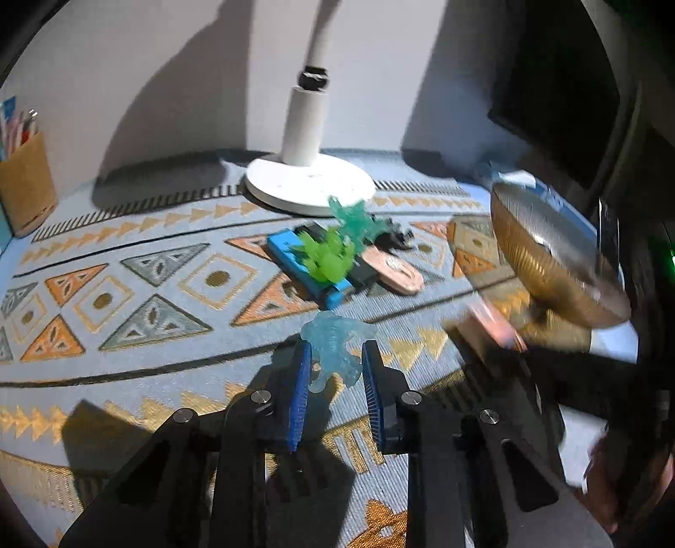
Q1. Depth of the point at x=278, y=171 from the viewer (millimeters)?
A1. Roughly 284 millimeters.

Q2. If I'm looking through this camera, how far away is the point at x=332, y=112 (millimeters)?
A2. That's 333 millimeters.

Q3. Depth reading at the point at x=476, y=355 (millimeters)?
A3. 174 millimeters from the camera.

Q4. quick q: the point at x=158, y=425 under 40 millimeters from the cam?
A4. No.

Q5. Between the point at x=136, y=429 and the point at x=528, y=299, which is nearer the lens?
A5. The point at x=136, y=429, it seems.

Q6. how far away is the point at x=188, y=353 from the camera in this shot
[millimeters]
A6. It's about 134 millimeters away.

